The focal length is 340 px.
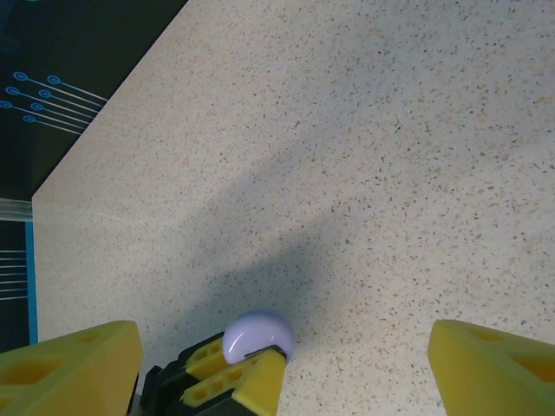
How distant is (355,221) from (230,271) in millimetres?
156

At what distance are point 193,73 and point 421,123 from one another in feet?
1.04

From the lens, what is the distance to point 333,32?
323 millimetres

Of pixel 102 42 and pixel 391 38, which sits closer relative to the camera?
pixel 391 38

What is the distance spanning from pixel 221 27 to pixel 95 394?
1.476ft

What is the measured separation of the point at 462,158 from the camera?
0.24m

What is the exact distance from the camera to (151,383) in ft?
0.80

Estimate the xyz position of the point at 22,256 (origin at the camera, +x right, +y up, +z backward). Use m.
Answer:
(-0.610, -0.106, -0.798)

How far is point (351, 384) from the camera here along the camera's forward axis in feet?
0.90

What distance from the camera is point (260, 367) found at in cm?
20.6

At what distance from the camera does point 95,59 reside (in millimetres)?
529

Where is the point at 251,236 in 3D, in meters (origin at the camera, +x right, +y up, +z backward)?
(-0.029, -0.026, -0.360)

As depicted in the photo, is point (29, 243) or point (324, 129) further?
point (29, 243)

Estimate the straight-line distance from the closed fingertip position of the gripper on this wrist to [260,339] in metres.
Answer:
0.13

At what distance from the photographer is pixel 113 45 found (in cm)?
51.7

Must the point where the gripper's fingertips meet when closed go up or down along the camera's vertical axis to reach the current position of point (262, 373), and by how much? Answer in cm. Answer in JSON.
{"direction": "down", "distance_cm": 6.4}

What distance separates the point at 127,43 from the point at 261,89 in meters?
0.29

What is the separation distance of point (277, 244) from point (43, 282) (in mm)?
619

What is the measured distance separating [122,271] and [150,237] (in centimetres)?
8.6

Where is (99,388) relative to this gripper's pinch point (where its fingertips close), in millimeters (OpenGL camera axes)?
(-41, -5, 18)

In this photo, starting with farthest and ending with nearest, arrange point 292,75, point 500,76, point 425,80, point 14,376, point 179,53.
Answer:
1. point 179,53
2. point 292,75
3. point 425,80
4. point 500,76
5. point 14,376

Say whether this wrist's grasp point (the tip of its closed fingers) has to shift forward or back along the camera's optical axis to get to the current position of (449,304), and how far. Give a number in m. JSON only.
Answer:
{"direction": "forward", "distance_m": 0.145}

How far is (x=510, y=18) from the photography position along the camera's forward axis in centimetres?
23.4

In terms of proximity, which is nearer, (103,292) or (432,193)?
(432,193)

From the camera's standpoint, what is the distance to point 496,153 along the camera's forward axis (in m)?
0.23

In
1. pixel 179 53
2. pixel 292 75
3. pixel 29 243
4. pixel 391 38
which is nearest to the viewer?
pixel 391 38

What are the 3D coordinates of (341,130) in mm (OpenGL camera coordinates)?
(56, 73, -306)
